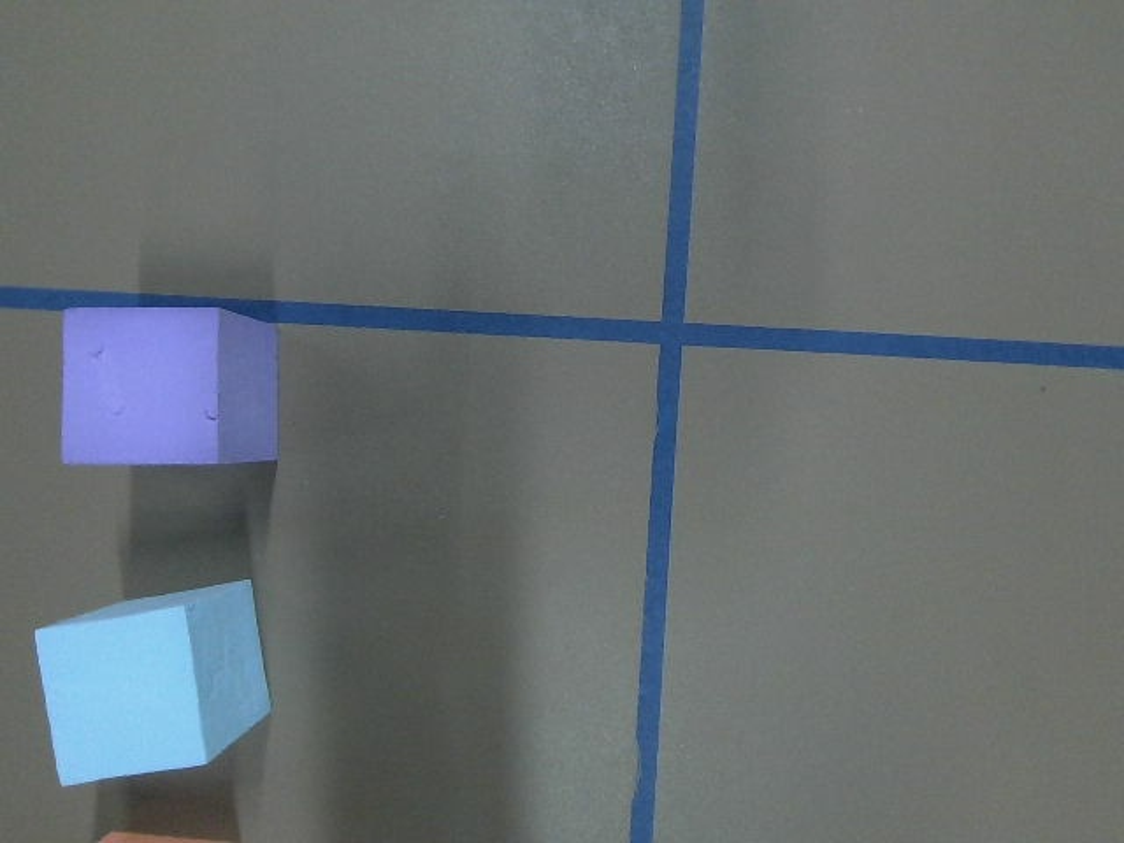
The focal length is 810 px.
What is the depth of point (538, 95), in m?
0.368
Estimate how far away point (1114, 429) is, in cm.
35.6
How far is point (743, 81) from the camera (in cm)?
36.5
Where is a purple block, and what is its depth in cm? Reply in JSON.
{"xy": [165, 383], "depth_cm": 30.9}
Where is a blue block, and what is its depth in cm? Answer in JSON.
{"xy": [151, 684], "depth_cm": 30.4}
